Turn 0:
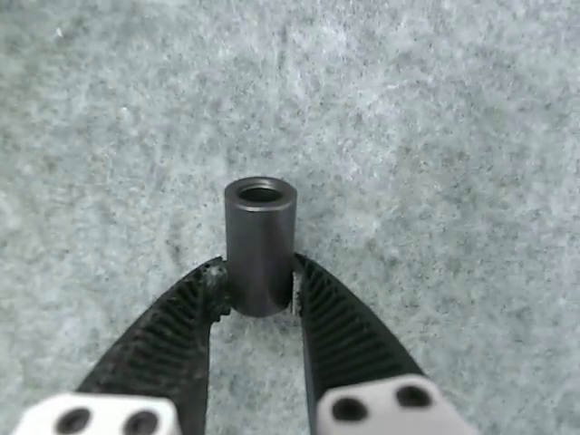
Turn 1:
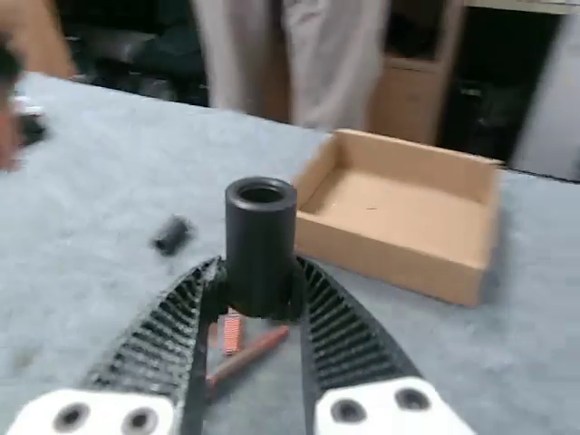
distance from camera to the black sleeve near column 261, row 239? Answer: About 11.0 cm.
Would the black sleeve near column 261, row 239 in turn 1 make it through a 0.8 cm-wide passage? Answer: No.
